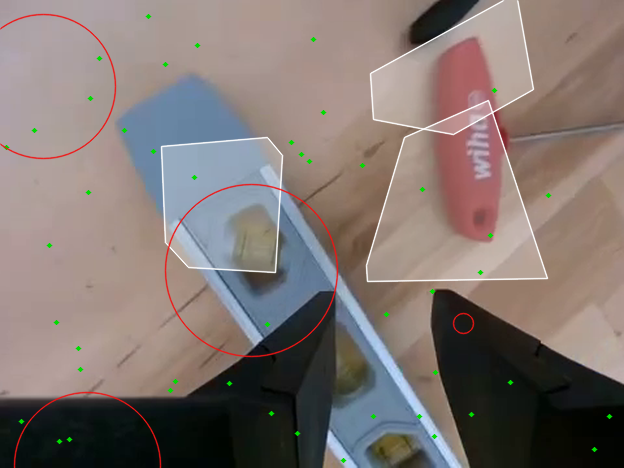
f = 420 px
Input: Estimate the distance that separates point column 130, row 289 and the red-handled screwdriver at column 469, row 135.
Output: 0.138 metres
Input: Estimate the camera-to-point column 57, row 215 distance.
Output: 0.153 metres
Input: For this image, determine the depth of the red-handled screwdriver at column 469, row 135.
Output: 0.152 metres
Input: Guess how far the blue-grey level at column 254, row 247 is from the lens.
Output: 0.149 metres
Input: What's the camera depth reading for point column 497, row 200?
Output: 0.160 metres
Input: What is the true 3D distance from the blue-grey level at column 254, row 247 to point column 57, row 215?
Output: 0.069 metres
